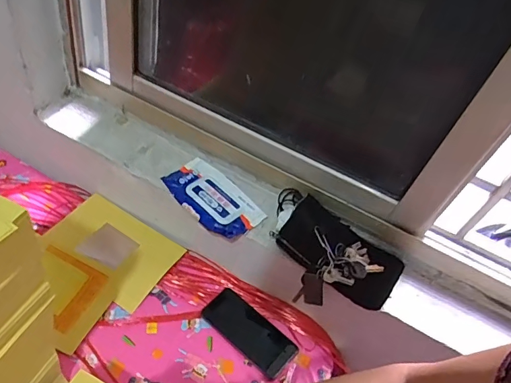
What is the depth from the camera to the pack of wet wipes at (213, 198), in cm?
73.2
